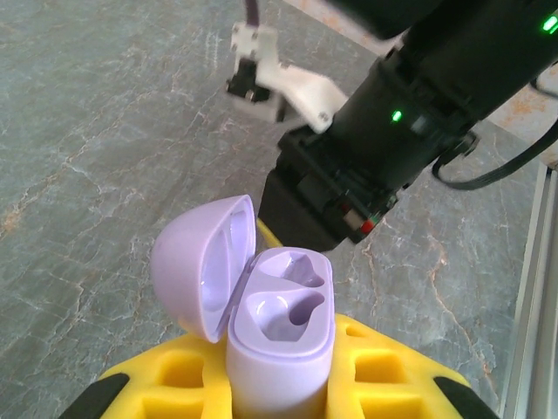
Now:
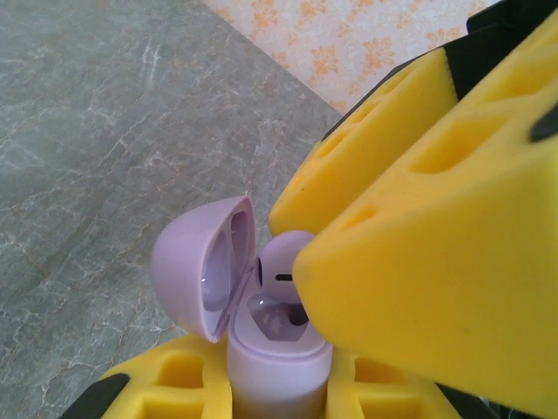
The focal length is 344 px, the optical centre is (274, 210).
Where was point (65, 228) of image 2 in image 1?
[168, 181]
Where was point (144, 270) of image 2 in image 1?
hidden
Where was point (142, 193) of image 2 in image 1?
[221, 152]
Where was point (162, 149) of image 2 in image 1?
[233, 116]
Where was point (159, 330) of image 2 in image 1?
hidden
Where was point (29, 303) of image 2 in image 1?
[152, 233]
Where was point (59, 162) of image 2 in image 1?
[157, 134]
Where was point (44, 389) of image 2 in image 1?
hidden
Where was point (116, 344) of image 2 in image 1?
hidden
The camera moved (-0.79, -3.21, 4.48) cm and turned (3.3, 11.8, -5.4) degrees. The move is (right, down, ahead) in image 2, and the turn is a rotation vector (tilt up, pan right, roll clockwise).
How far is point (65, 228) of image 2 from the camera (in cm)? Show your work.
Match in image 1: (168, 181)
Lens distortion: small
Without the rotation = (168, 181) rotated by (-3.3, -11.8, 5.4) degrees = (87, 185)
Shift in y = 185 - 228 = -43 px
Pixels from centre = 185 - 210 = -25 px
Depth = (focal length * move down - pixels from centre * move ahead) / shift = (344 * (-3.21) - (-25) * 4.48) / (-43) = (-1104.24 - (-112)) / (-43) = -992.24 / (-43) = 23.1 cm
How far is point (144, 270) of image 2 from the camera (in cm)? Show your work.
Match in image 1: hidden, so can't triangulate
Depth ~ 23.9 cm
